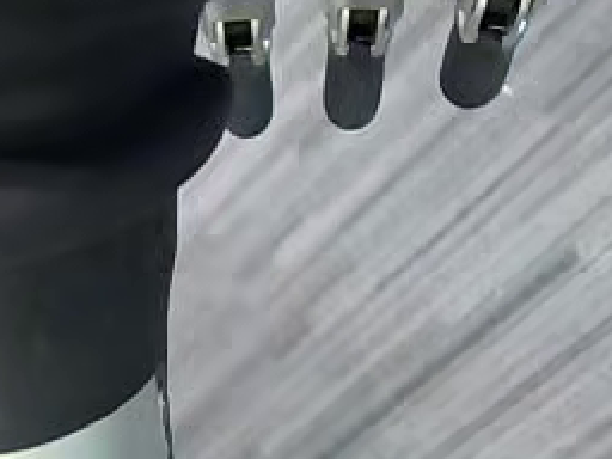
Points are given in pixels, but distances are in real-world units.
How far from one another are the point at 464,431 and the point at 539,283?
0.499ft

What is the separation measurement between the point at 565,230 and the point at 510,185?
0.248 feet

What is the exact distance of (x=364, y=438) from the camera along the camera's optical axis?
0.72 m

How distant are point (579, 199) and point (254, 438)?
1.390 ft

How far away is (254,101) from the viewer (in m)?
0.15

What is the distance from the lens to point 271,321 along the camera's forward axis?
0.85 metres

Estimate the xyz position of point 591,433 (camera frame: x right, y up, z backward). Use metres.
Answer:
(0.234, -0.169, -0.607)

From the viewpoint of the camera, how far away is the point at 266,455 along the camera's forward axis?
78.7 cm

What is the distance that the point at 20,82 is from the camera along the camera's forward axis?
0.160ft

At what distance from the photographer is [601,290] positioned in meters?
0.64

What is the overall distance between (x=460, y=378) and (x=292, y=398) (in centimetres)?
19.6

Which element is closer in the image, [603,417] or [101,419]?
[101,419]

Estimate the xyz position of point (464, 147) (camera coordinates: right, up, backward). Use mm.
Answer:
(166, 86, -779)

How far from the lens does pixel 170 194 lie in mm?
61

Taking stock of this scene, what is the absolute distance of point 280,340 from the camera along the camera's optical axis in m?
0.83

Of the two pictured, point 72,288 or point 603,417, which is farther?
point 603,417

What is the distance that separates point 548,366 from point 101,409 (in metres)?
0.64

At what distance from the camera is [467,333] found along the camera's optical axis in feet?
2.30

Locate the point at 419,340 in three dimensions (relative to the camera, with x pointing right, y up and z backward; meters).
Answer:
(0.113, -0.112, -0.729)
